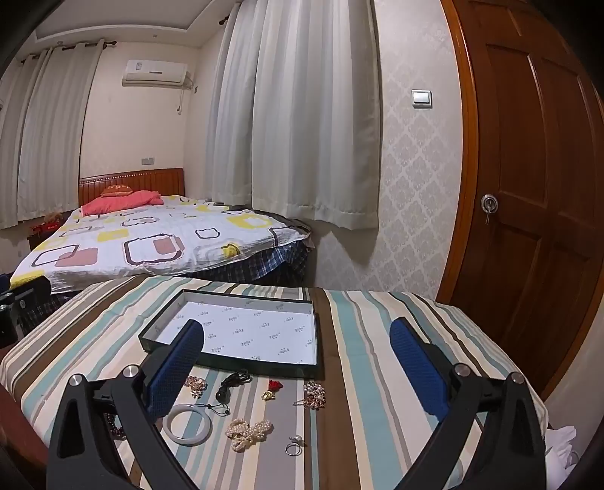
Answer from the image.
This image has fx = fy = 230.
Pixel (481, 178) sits 0.603 metres from the camera.
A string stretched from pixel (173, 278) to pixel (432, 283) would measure 0.989 metres.
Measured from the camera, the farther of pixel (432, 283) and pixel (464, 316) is pixel (432, 283).
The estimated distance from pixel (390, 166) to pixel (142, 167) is 2.737 metres.
